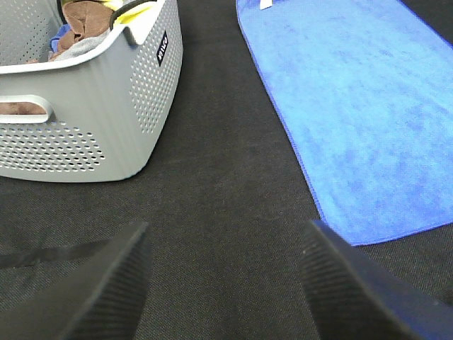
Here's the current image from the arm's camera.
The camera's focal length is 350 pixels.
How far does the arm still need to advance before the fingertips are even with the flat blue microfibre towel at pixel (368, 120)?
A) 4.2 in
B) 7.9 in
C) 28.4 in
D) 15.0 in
D
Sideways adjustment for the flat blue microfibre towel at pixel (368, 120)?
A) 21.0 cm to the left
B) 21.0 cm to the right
B
